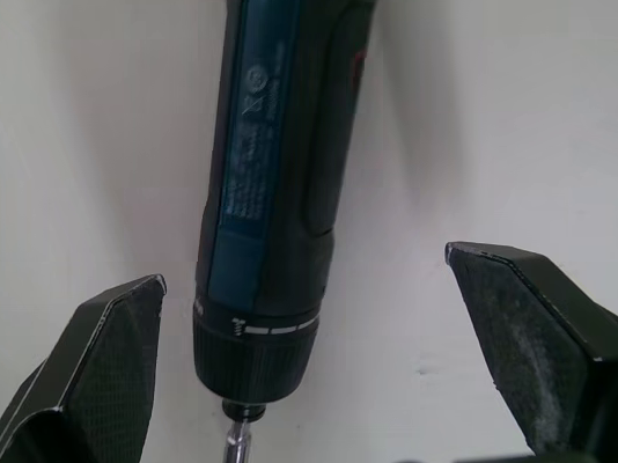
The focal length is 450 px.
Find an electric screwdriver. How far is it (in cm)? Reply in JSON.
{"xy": [299, 22], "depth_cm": 9.8}
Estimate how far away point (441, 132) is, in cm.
13.4
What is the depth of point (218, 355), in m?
0.134
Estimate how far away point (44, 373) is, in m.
0.066
